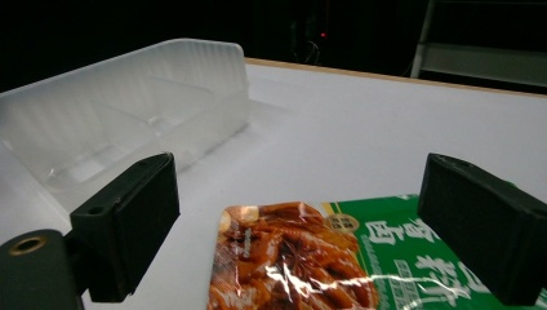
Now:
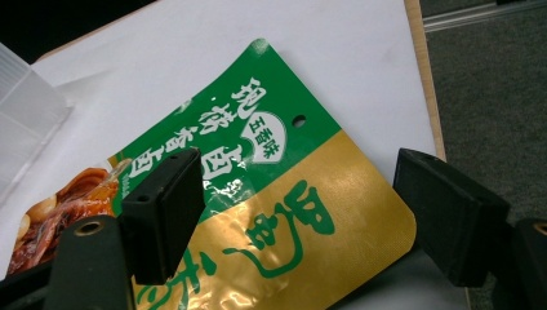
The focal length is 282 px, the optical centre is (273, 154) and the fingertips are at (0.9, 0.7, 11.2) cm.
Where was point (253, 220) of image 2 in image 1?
out of view
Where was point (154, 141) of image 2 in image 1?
[383, 215]
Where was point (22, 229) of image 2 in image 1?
[223, 223]
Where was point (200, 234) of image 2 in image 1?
out of view
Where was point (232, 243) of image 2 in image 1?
out of view
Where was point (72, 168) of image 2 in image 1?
[262, 185]
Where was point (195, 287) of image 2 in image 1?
out of view
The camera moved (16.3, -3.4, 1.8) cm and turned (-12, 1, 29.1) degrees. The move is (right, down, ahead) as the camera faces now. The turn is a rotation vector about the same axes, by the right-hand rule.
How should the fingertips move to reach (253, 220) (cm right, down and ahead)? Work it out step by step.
In image 1: out of view, so can't triangulate
Depth by eye ≈ 13.0 cm
Right of the camera = (x - centre x) × depth / focal length = (253 - 273) × 13.0 / 282 = -0.9 cm
Down from the camera = (y - centre y) × depth / focal length = (220 - 154) × 13.0 / 282 = 3.0 cm
Offset = (right, down, depth) - fingertips = (-0.9, 3.0, 13.0) - (0.9, 0.7, 11.2) = (-1.8, 2.3, 1.8) cm
Between the fingers? no
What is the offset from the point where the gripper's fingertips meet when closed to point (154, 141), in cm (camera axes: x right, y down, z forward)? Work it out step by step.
In image 1: (383, 215)
Lens distortion: small
Corrected for the turn = (383, 215) rotated by (12, -1, -29.1) degrees = (378, 98)
Shift in x = 378 - 154 = 224 px
Pixels from centre = 378 - 273 = 105 px
Depth = (focal length × move right - pixels from centre × move ahead) / shift = (282 × 16.3 - 105 × 1.8) / 224 = (4596.6 - 189) / 224 = 4407.6 / 224 = 19.7 cm
Right of the camera = (x - centre x) × depth / focal length = (154 - 273) × 19.7 / 282 = -8.3 cm
Down from the camera = (y - centre y) × depth / focal length = (141 - 154) × 19.7 / 282 = -0.9 cm
Offset = (right, down, depth) - fingertips = (-8.3, -0.9, 19.7) - (0.9, 0.7, 11.2) = (-9.2, -1.6, 8.5) cm
Between the fingers? no
